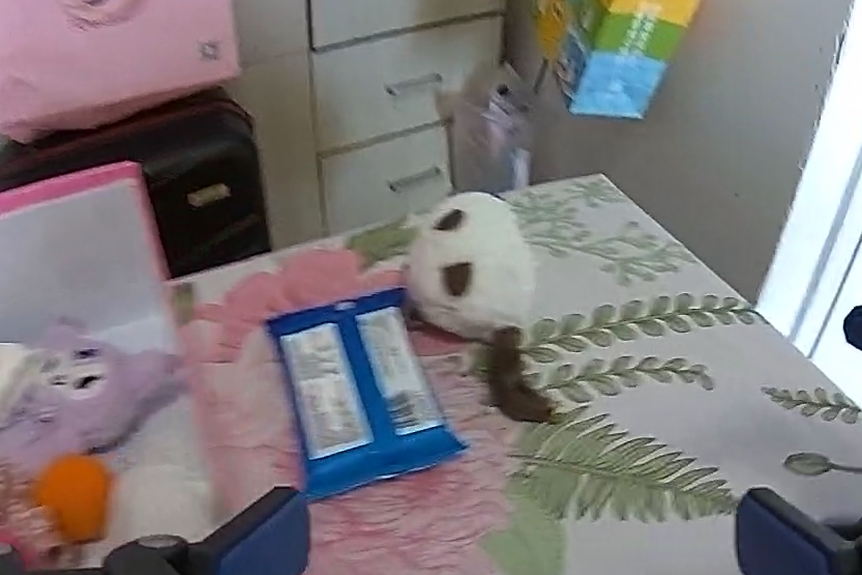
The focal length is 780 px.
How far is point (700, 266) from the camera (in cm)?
53.0
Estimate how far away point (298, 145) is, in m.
1.160
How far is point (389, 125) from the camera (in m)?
1.239
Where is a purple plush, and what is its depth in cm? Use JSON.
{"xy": [93, 390], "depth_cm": 34.2}
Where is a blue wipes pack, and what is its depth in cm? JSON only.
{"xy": [362, 395], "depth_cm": 38.6}
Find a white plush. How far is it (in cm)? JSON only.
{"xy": [471, 270], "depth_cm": 41.4}
